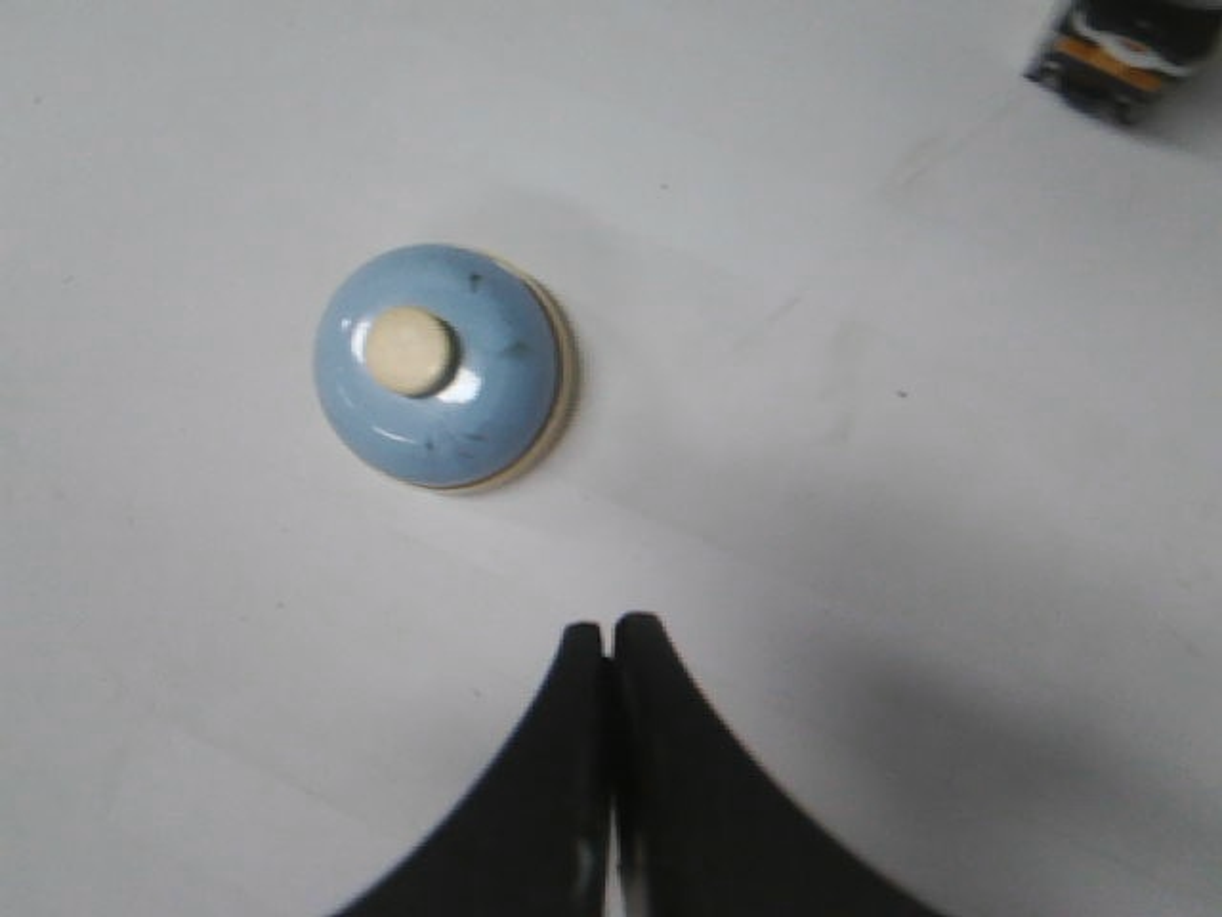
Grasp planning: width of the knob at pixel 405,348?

About 2.1 cm.

